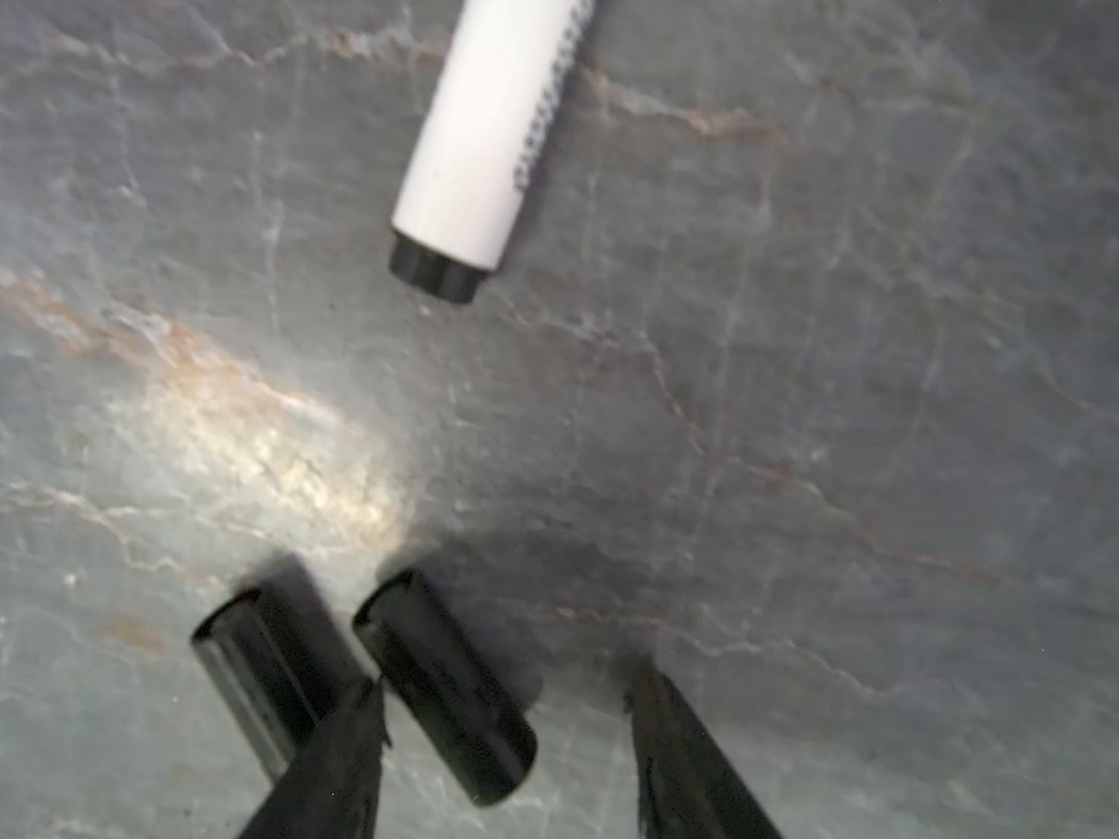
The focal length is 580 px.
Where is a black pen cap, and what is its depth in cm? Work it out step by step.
Pixel: (445, 686)
Edge pixels: (377, 588), (520, 785)
Span in the image = √((520 − 377)² + (785 − 588)²) = 243 px
True span ≈ 3.7 cm
Distance from the camera = focal length × true span / span in the image = 580 × 3.7 / 243 = 8.8 cm
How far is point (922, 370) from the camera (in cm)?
8.1
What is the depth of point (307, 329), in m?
0.086
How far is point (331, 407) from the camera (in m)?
0.089
